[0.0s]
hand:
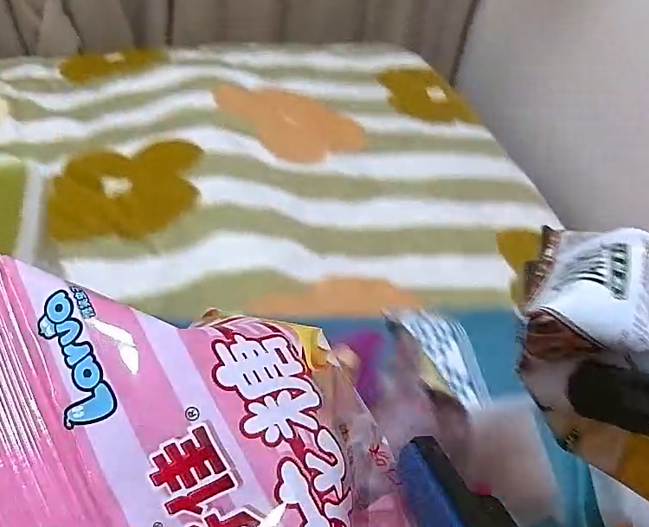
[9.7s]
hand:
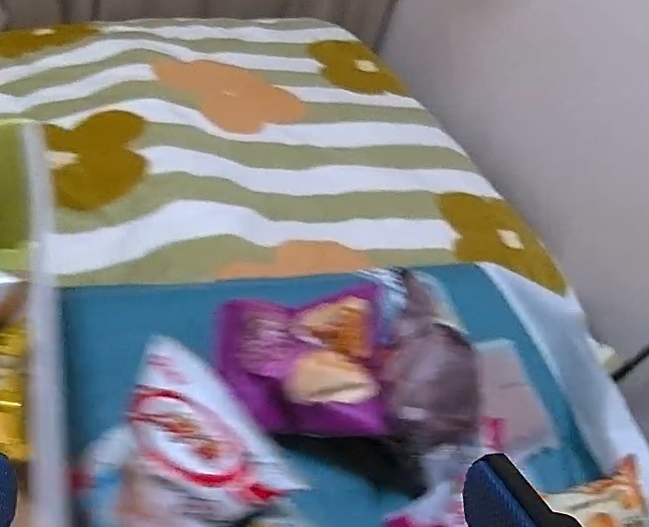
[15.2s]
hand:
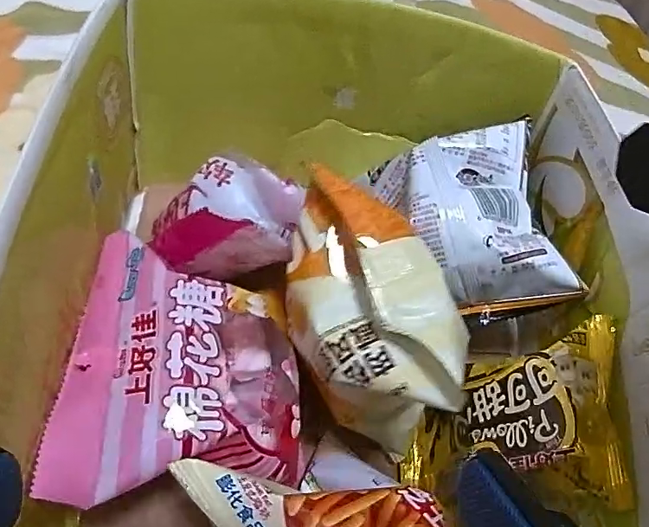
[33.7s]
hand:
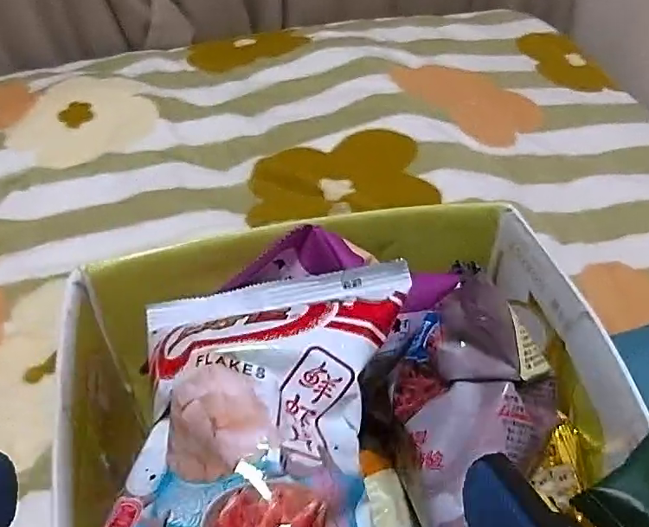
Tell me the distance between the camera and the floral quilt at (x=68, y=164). 0.795 m
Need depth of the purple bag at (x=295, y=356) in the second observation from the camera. 0.311 m
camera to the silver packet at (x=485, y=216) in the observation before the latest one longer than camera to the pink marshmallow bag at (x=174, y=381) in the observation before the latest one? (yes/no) yes
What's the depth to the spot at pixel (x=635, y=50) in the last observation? 1.124 m
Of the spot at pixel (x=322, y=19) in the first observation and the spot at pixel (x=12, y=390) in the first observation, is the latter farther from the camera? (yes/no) no
